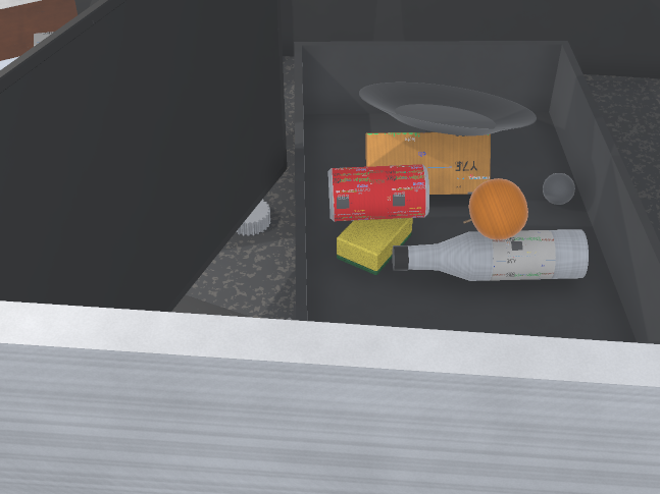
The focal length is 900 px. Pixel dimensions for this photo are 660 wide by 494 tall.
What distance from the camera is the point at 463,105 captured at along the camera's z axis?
49.89 inches

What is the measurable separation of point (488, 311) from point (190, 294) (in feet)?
1.17

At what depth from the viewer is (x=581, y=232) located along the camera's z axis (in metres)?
1.07

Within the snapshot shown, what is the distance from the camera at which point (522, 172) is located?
1254mm

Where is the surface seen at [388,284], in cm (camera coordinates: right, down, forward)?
(7.1, 4.6, 108.7)

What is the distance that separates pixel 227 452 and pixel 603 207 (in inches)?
34.35

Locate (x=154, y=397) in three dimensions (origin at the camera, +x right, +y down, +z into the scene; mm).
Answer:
(-64, 55, 332)

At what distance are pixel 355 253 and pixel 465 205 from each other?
19.5cm

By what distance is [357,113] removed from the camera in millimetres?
1361

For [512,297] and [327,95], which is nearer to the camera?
[512,297]

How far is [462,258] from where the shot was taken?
1055 millimetres

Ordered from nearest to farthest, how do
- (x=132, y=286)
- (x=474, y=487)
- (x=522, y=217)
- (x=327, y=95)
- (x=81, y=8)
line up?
(x=474, y=487) → (x=132, y=286) → (x=522, y=217) → (x=327, y=95) → (x=81, y=8)

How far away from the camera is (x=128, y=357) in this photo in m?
0.32

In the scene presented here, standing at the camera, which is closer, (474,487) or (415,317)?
(474,487)

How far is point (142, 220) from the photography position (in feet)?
2.71

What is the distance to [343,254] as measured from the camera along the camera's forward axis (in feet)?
3.64

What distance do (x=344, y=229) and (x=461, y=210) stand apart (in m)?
0.16
